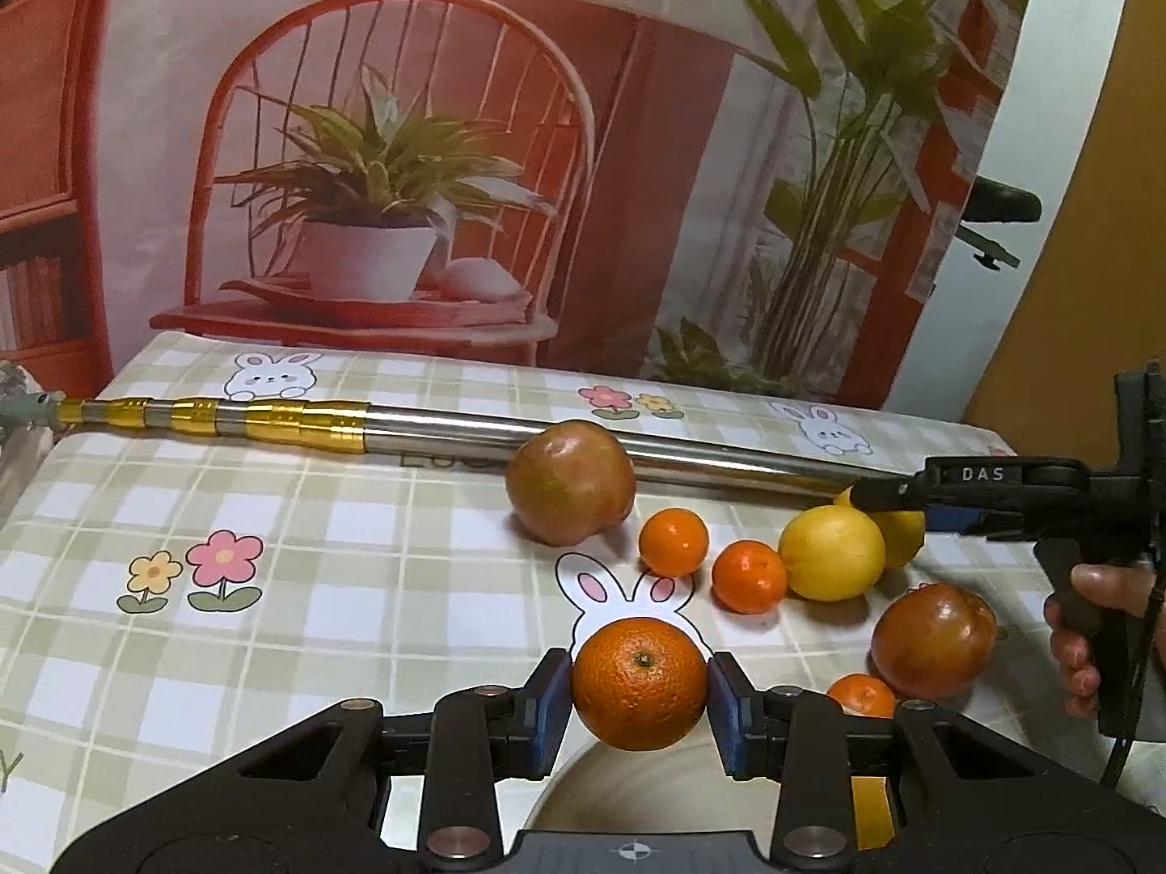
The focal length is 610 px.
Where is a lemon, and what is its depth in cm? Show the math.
Location: (833, 549)
Edge pixels: (819, 506), (846, 598)
Apparent span = sqrt((846 - 819)**2 + (598 - 506)**2) = 96 px
Real span ~ 5.3 cm
Distance = focal length * real span / apparent span = 610 * 5.3 / 96 = 33.7 cm
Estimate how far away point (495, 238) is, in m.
0.567
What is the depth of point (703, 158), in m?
0.562
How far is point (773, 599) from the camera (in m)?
0.304
